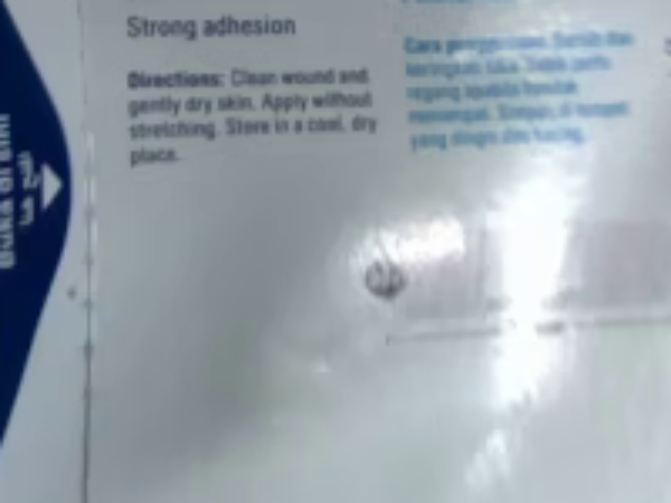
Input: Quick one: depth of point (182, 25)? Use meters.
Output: 0.084 m.
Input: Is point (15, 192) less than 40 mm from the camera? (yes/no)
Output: No.
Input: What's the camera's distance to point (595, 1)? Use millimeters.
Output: Close to 81 mm.
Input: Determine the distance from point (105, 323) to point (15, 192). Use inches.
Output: Straight line: 0.5 in.
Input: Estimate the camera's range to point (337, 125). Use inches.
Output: The depth is 3.3 in.
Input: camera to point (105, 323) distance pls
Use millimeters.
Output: Maybe 86 mm.
